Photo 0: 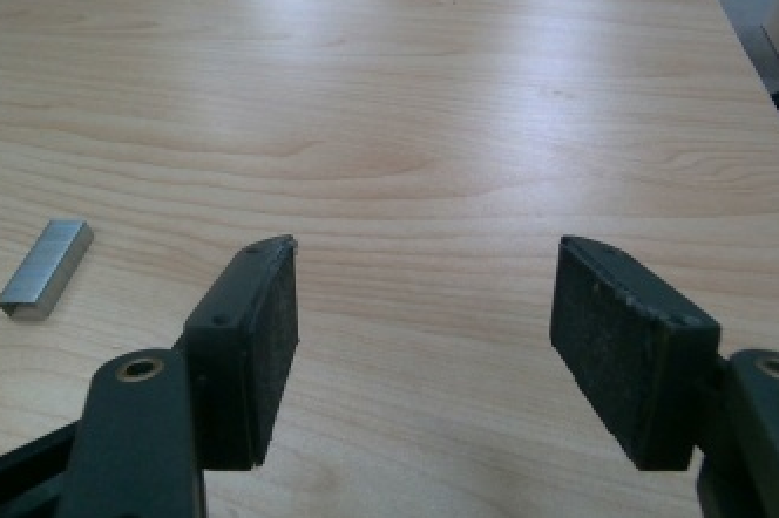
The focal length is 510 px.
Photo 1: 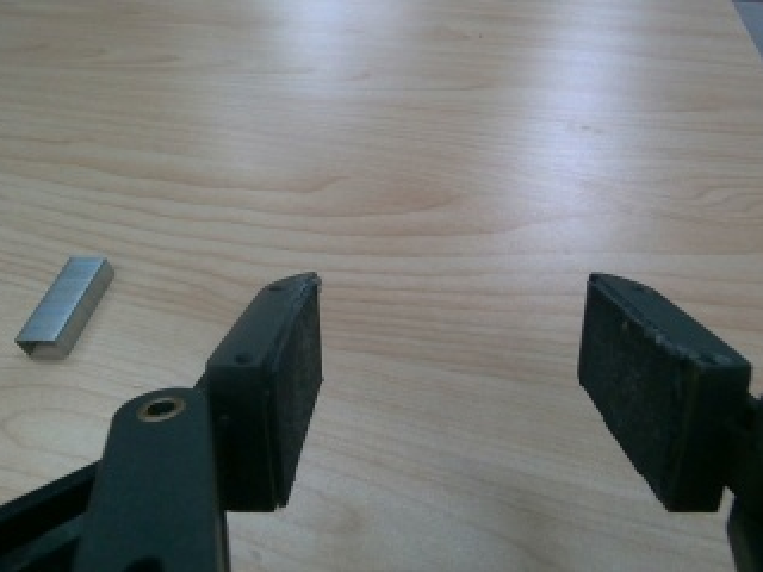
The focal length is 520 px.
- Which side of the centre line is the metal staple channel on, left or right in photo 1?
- left
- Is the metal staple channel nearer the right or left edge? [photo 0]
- left
